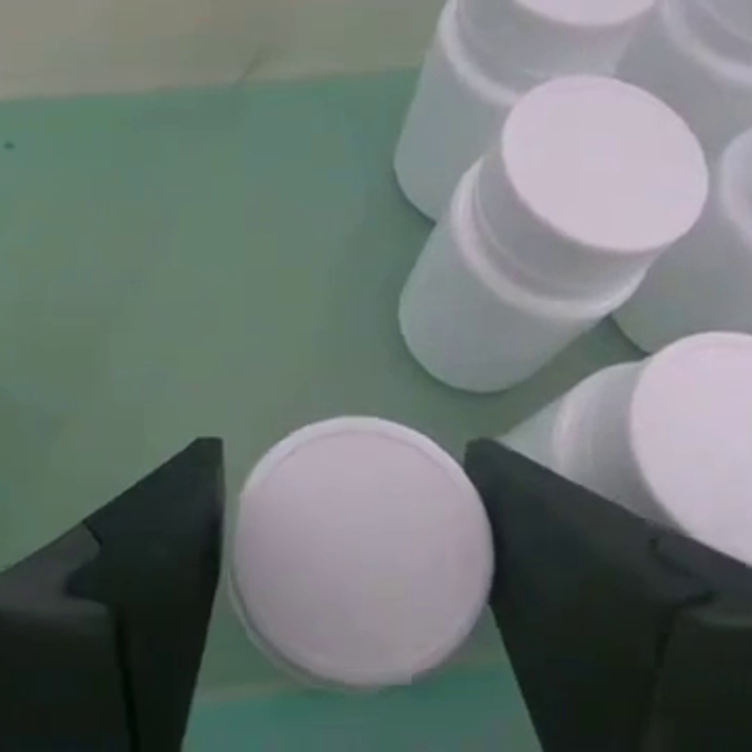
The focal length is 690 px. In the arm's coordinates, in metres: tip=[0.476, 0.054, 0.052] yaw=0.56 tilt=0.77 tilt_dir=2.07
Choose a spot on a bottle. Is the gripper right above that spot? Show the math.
Bottle: at (364, 548)
Going straight down, the gripper lands at: (341, 493)
Error right in the image ≈ 0.000 m
Error up in the image ≈ -0.012 m
Image right, in the arm's axes = (cos(yaw), sin(yaw)) = (cos(0.56), sin(0.56)) = (0.847, 0.531)
Image up, in the arm's axes = (-sin(yaw), cos(yaw)) = (-0.531, 0.847)
Move = error right * image right + error up * image up = 0.000 * (0.847, 0.531) + (-0.012) * (-0.531, 0.847) = (0.006, -0.010) m
Target = tip + move = (0.476, 0.054) + (0.006, -0.010) = (0.482, 0.044) m
Length of the move = sqrt(0.006^2 + (-0.010)^2) = 0.012 m
Lined up (within 0.02 m)? 0.012 < 0.02, so yes
